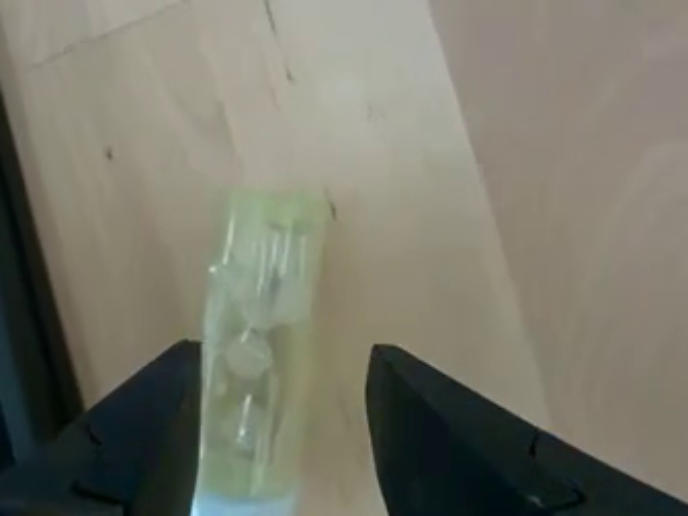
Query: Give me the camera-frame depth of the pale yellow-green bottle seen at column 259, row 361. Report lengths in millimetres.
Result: 131
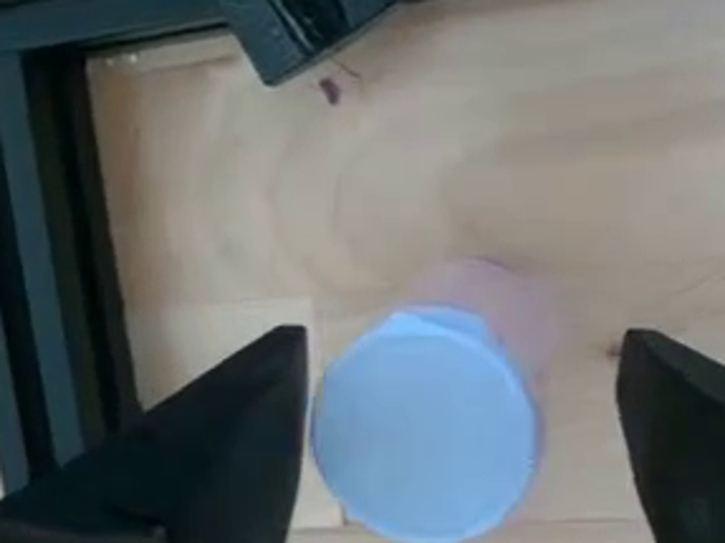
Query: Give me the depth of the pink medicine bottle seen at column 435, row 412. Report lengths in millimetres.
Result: 91
